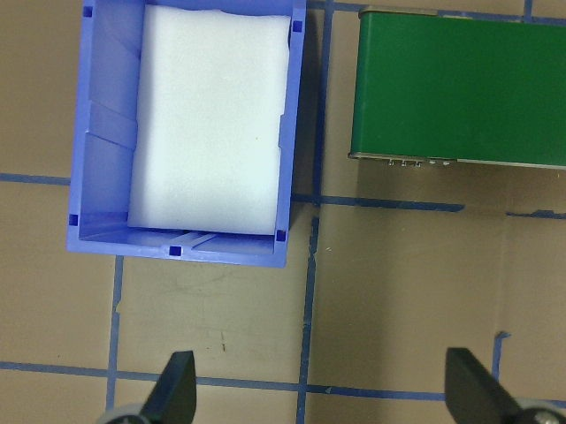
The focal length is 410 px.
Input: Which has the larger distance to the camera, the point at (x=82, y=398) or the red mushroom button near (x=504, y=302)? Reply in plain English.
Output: I don't see any red mushroom button in this image.
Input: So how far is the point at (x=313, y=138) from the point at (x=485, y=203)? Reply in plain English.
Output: distance from the point at (x=313, y=138) to the point at (x=485, y=203) is roughly 8.9 inches
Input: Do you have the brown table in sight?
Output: Yep.
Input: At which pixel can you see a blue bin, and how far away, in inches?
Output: (x=102, y=159), 16.0 inches
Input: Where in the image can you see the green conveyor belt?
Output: (x=461, y=87)
